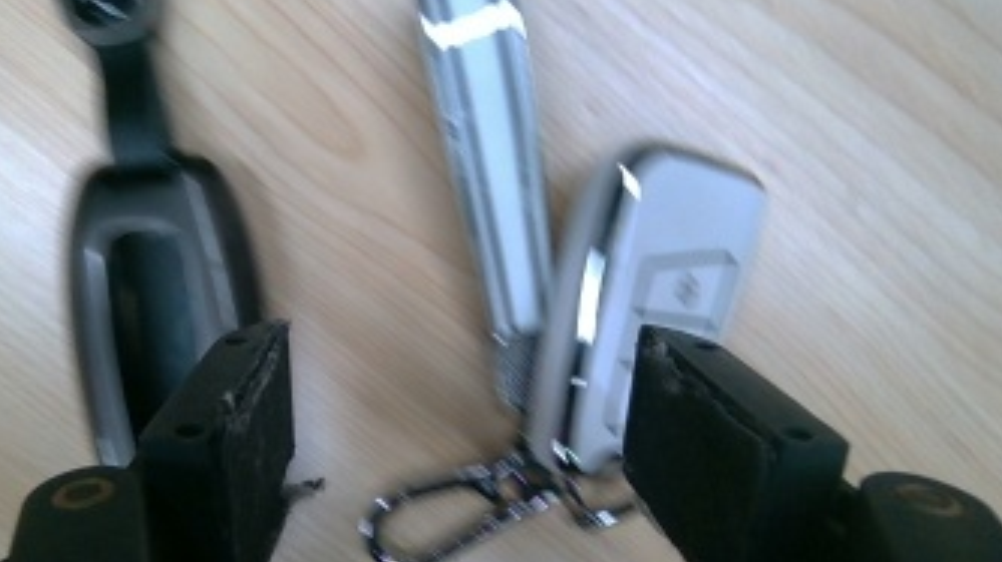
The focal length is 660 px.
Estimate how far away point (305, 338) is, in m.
0.147
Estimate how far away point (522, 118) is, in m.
0.121
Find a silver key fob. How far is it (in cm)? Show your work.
Position in the image: (669, 211)
Endpoints: (583, 471), (689, 155)
Size in the image = √((689 − 583)² + (471 − 155)²) = 333 px
Real size ≈ 6.3 cm
Depth = focal length × real size / size in the image = 660 × 6.3 / 333 = 12.5 cm
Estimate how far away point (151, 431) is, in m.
0.072
